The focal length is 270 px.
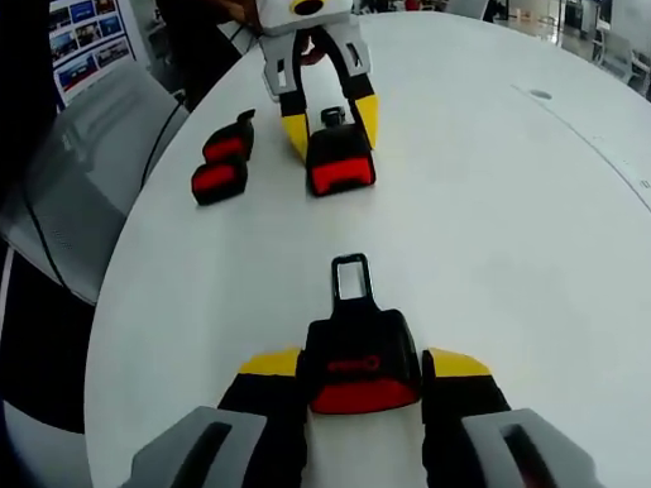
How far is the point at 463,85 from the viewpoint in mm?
311

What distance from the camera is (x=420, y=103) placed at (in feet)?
0.947

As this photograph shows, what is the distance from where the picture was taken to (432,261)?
0.507 feet

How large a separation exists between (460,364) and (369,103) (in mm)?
215

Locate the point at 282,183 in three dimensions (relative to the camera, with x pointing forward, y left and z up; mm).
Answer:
(237, 39, 54)

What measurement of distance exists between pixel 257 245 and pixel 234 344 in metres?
0.076

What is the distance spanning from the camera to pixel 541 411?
3.20 inches

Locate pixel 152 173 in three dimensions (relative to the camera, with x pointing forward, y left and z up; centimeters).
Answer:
(34.8, 27.6, 10.7)

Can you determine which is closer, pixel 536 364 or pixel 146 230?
pixel 536 364

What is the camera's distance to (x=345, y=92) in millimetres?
216

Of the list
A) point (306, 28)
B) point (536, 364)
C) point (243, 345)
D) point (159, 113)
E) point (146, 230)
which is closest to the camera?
point (536, 364)

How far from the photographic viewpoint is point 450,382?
75 mm

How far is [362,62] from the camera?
0.651 ft

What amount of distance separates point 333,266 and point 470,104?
0.281 m

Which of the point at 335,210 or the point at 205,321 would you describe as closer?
the point at 205,321

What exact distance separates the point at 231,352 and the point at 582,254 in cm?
24.4

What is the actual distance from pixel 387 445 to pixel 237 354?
0.099m

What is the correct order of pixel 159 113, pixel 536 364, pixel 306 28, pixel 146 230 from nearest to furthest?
1. pixel 536 364
2. pixel 306 28
3. pixel 146 230
4. pixel 159 113

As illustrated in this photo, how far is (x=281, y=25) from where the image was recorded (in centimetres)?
16.2

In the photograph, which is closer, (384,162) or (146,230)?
(384,162)

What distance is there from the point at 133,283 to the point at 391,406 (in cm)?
24.1

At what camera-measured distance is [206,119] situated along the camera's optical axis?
42.7 cm

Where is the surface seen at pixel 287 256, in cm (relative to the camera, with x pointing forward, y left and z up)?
(18.4, 2.6, -0.8)
